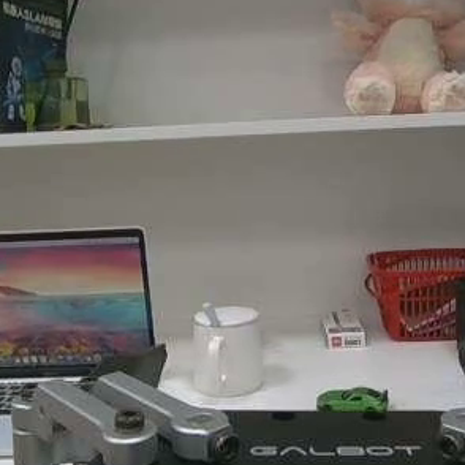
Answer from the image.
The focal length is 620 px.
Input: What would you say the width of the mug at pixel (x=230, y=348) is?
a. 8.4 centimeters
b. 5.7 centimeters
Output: a
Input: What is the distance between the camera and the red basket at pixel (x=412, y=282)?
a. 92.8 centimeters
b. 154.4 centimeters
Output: a
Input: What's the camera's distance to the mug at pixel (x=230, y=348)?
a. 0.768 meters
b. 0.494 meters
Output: a
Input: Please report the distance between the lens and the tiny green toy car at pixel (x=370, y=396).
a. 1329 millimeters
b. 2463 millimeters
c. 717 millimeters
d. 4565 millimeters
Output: c
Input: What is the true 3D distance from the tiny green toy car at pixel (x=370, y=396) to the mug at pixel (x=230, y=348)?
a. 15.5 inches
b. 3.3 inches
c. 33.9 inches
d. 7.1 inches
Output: d
